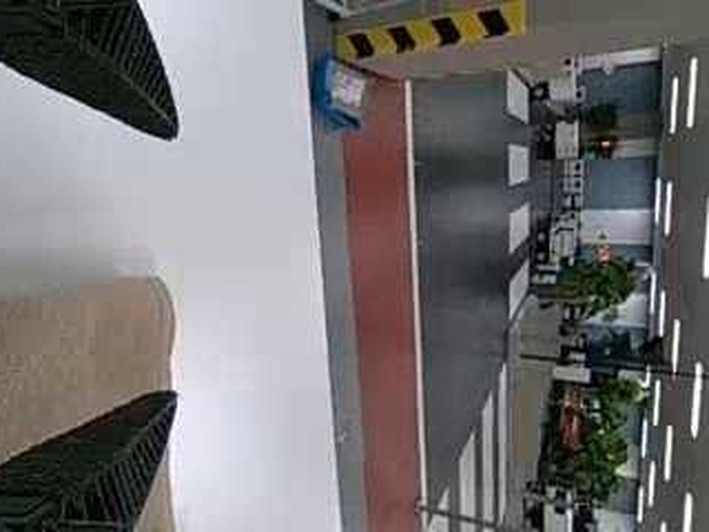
Find which of the point at (302, 38) and the towel near (67, 360) lies farther from the camera. Answer in a sentence. Answer: Between the point at (302, 38) and the towel near (67, 360), the one lying at greater depth is the point at (302, 38).
Of the point at (298, 52) and the point at (439, 229), which is a longer way from the camera? Answer in a sentence. Answer: Of the point at (298, 52) and the point at (439, 229), the more distant from the viewpoint is the point at (439, 229).
How far back from the lens is the point at (147, 154)? Answer in a sentence. Answer: From the viewpoint of this photo, the point at (147, 154) is 31.1 cm away.
Please tell me the depth of the point at (191, 389) as seen from the camera. Answer in a sentence. Answer: In this image, the depth of the point at (191, 389) is roughly 34.8 cm.
camera to the point at (424, 125) distance pls
Answer in a sentence. Answer: The camera is separated from the point at (424, 125) by 335.2 cm.
